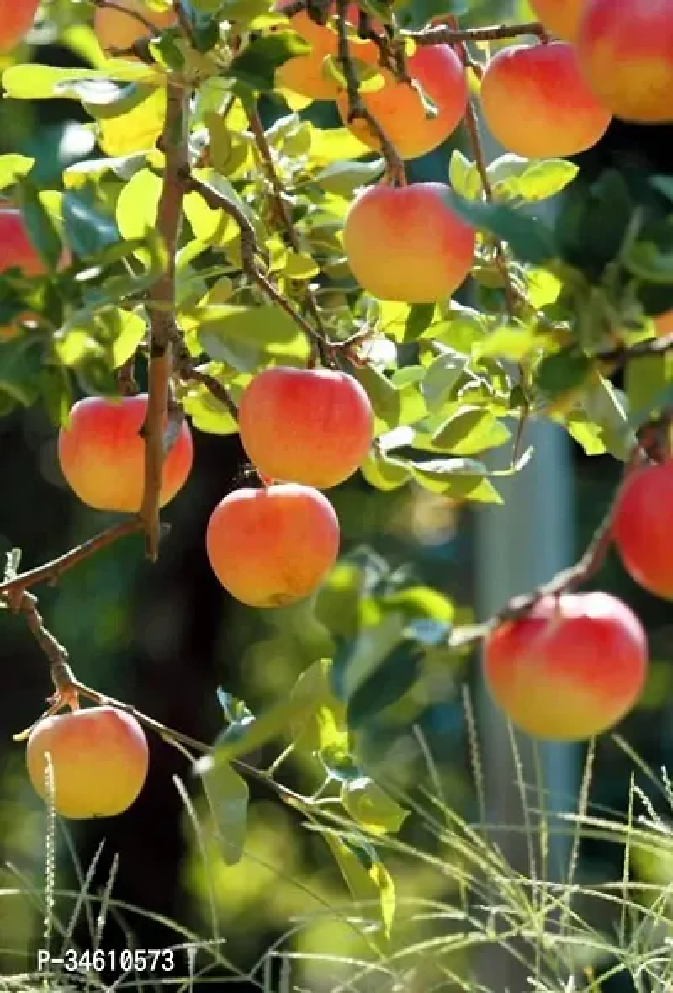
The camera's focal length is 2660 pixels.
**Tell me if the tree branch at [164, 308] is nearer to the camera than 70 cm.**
No

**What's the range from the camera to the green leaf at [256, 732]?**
Approx. 116 cm

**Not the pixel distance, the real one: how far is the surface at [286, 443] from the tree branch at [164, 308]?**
Approx. 15 cm

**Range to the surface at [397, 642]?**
Approx. 120 cm

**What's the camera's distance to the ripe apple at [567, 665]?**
Approx. 122 cm

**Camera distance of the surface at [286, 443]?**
Approx. 155 cm

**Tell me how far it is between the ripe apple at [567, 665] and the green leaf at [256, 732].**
Approx. 16 cm

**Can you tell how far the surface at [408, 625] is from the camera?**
Approx. 120 cm

